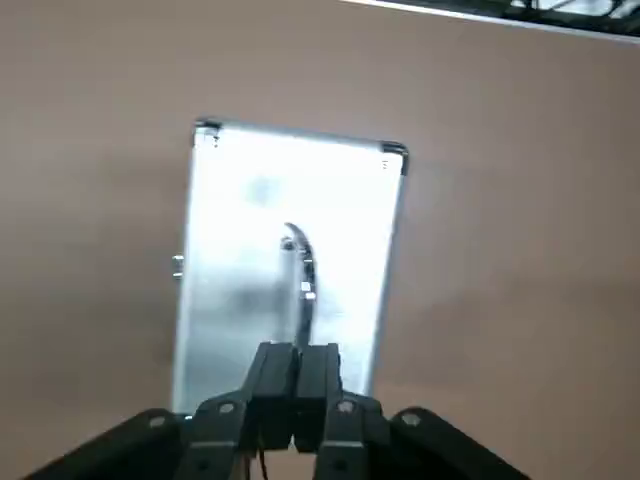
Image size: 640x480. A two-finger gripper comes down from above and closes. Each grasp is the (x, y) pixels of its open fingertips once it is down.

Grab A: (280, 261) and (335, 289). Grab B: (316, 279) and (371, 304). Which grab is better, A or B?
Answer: A

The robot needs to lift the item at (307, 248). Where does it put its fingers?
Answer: [[284, 271], [332, 271]]

